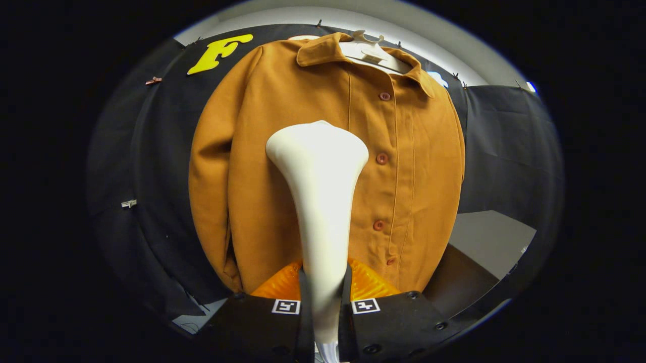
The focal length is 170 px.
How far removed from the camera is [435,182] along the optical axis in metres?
0.215

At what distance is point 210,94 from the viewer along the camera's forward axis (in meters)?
0.417

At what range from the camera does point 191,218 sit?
0.470 metres

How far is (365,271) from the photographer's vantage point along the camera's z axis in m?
0.106

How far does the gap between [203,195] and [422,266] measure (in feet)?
1.175

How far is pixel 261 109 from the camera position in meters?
0.155

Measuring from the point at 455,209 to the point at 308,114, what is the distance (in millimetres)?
290

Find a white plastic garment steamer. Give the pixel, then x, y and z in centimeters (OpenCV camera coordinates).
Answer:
(320, 201), at (-0.4, 1.0, 10.7)

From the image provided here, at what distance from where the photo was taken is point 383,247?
0.210 m

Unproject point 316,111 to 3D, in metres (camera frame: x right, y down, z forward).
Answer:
(-0.012, -0.101, 0.169)

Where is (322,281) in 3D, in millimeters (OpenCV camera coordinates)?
(-3, 75, 98)

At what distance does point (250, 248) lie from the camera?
6.61 inches

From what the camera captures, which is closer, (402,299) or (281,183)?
(402,299)

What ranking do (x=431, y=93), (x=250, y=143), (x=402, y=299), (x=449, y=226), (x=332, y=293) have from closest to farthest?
1. (x=402, y=299)
2. (x=332, y=293)
3. (x=250, y=143)
4. (x=431, y=93)
5. (x=449, y=226)

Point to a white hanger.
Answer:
(371, 50)

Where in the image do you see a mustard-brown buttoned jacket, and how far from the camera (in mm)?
(414, 166), 203 mm

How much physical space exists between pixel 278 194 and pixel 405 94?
0.764ft

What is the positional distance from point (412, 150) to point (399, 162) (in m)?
0.031

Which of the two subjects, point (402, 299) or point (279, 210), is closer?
point (402, 299)

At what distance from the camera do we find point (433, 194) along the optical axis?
8.52 inches
